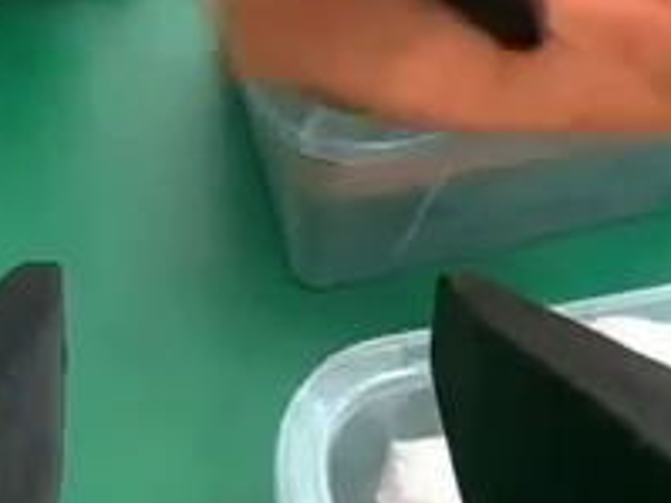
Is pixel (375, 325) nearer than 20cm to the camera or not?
No
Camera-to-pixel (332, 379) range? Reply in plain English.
Around 27.6cm.
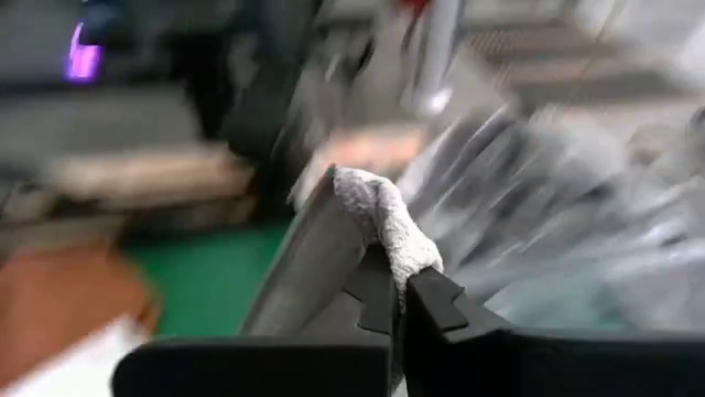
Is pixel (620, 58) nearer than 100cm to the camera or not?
No
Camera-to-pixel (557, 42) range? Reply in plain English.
Around 293.4cm.
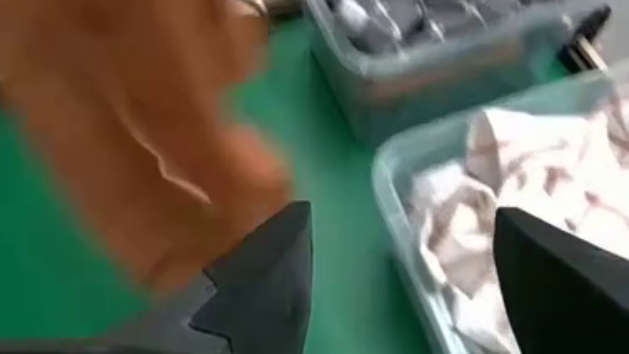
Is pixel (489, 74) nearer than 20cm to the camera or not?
No
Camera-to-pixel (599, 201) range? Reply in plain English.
Around 31.8cm.
